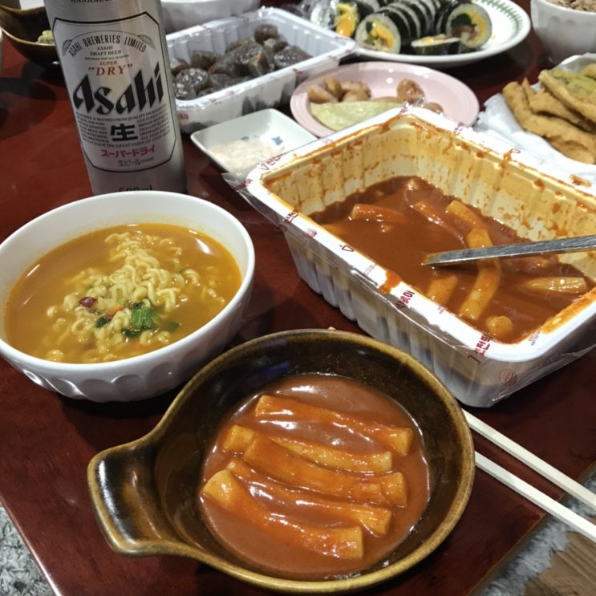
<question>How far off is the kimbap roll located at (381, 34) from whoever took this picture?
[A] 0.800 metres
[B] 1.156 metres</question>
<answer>A</answer>
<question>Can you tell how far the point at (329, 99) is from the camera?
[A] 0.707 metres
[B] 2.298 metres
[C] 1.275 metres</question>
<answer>A</answer>
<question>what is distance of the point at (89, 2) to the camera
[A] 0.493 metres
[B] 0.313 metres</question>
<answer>A</answer>
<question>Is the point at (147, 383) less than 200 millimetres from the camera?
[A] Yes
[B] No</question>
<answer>B</answer>
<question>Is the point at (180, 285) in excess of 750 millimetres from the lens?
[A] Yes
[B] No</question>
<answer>B</answer>
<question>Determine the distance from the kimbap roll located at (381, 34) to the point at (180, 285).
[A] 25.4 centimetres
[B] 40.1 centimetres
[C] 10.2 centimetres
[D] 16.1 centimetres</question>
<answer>B</answer>
